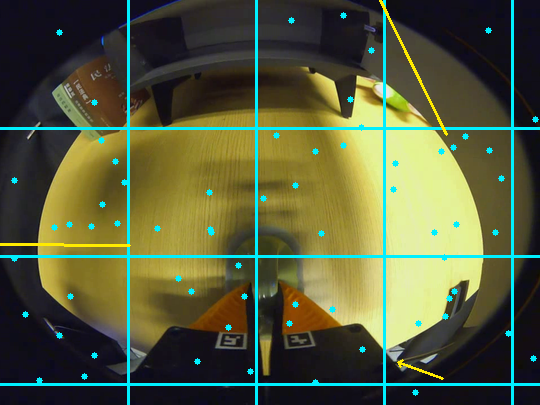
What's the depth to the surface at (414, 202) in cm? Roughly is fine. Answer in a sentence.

It's roughly 22 centimetres from the lens.

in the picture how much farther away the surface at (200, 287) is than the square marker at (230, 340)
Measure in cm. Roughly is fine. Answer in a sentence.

The surface at (200, 287) sits 12 centimetres further back.

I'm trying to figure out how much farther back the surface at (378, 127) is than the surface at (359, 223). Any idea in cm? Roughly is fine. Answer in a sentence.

The surface at (378, 127) sits 8 centimetres further back.

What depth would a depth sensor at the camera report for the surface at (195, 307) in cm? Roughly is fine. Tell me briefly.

Estimated at 16 centimetres.

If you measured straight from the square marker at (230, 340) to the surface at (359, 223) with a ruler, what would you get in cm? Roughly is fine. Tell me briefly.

Approximately 20 centimetres.

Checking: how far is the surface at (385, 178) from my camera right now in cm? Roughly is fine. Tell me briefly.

Roughly 23 centimetres from the viewpoint.

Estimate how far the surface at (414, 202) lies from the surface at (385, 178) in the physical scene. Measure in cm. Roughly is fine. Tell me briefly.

Roughly 6 centimetres in a straight line.

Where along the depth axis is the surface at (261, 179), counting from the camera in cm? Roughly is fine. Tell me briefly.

Maybe 23 centimetres.

